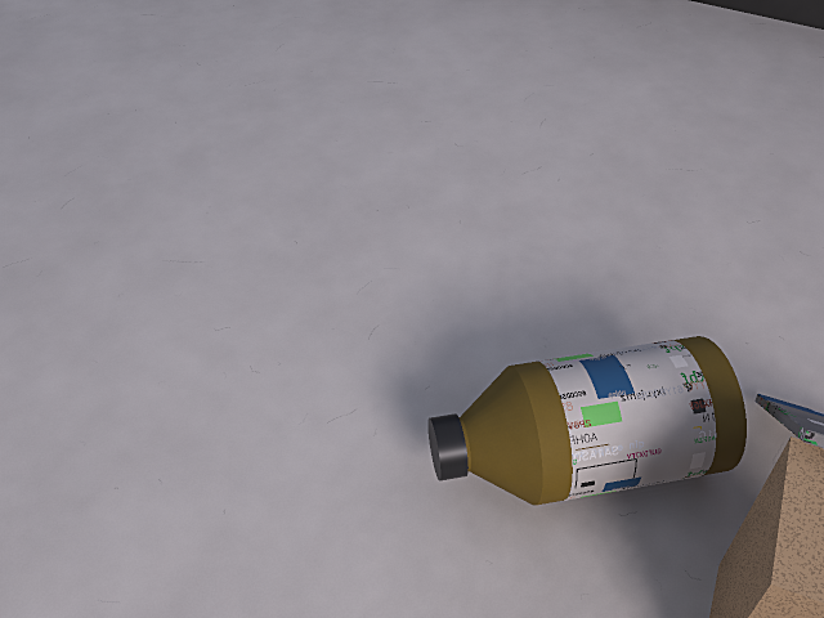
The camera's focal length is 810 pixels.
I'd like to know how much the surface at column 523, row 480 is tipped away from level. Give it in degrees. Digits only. 83
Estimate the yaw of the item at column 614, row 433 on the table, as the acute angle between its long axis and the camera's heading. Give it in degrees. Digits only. 80
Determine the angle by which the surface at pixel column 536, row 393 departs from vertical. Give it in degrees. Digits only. 87
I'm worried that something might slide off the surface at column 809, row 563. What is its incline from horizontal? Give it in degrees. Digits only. 0
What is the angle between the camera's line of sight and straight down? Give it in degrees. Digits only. 44
